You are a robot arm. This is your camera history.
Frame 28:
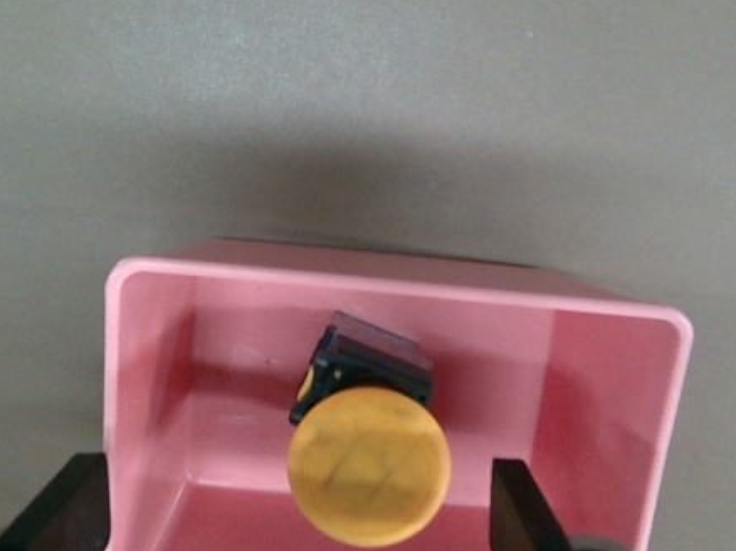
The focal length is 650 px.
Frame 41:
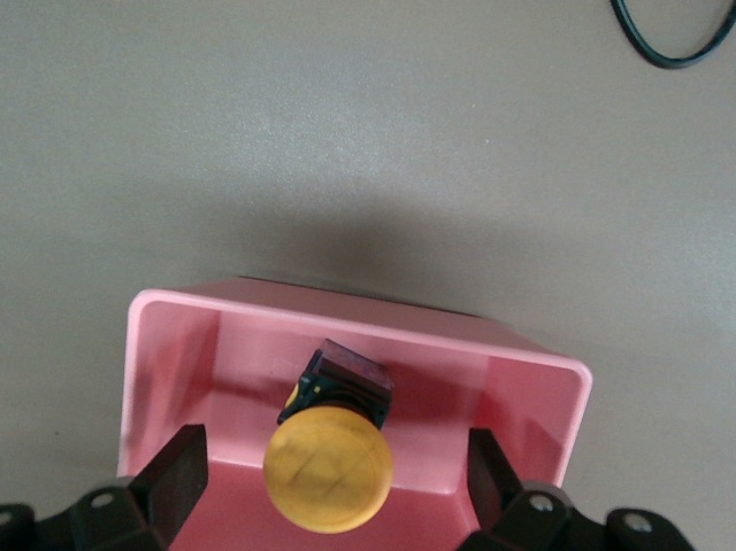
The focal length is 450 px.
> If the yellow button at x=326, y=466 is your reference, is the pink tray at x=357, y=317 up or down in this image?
up
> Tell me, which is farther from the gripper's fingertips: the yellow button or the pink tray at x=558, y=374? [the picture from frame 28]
pink tray
